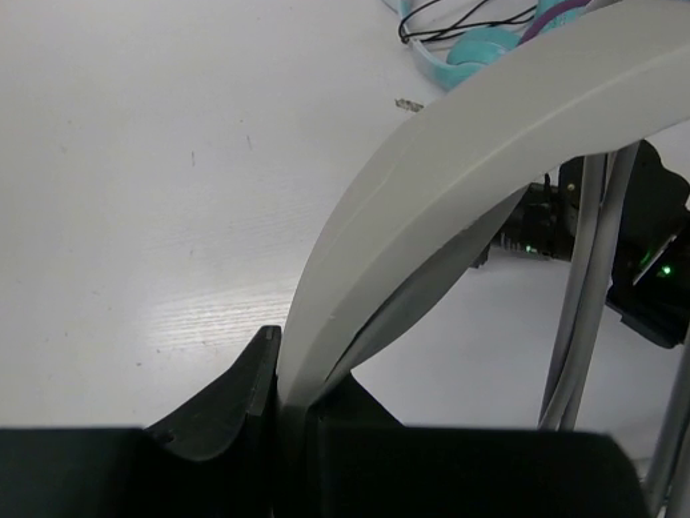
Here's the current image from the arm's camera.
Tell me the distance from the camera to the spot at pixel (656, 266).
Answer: 368 millimeters
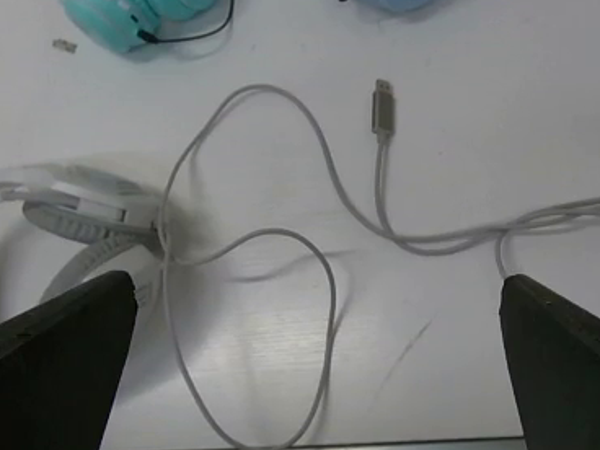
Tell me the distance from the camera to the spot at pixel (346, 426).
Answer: 471 millimeters
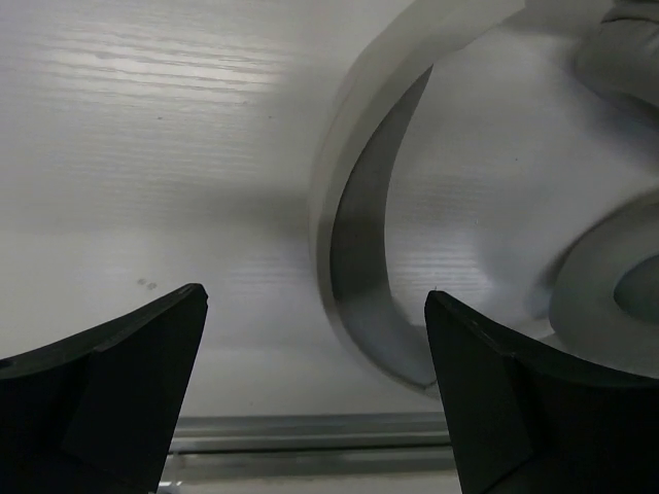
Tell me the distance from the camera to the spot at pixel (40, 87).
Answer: 170 millimeters
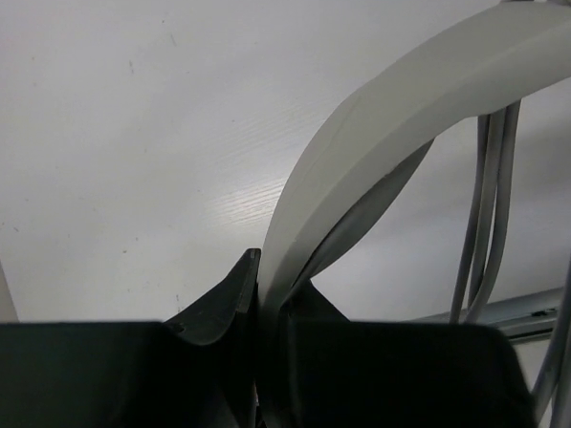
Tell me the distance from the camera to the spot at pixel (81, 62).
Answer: 477 millimeters
